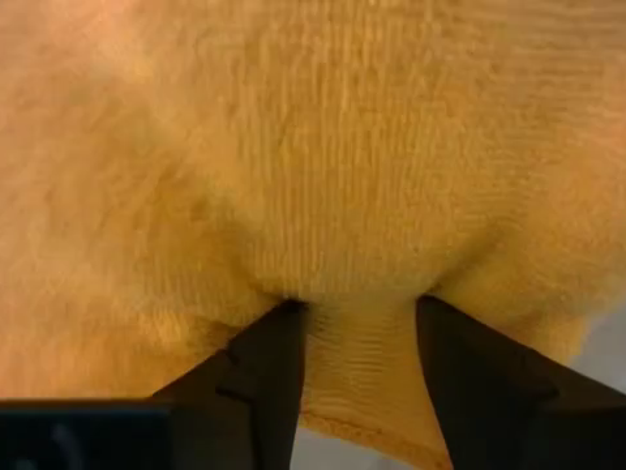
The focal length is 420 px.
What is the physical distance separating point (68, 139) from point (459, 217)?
0.298 ft

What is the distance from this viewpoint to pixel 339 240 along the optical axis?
10.1 cm

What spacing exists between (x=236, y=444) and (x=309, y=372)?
0.07 meters

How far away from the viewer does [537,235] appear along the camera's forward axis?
0.10 meters

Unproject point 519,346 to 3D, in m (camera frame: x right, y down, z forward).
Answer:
(0.037, 0.020, 0.074)

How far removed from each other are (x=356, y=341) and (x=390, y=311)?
1.5 centimetres

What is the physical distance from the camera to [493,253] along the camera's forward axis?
0.11m

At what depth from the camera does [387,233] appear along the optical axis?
100 millimetres

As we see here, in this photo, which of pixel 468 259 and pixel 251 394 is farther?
pixel 468 259

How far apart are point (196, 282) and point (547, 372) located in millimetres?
78

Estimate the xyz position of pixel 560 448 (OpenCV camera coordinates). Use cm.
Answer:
(3.0, 2.6, 5.0)

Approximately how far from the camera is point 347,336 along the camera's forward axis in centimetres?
12.0

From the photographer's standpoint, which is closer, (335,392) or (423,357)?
(423,357)

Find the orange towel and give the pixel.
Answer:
(333, 157)

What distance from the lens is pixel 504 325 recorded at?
0.364 ft

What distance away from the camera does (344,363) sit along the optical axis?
0.12 meters

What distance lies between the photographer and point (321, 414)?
12.7 centimetres

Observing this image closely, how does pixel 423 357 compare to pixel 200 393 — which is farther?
pixel 423 357
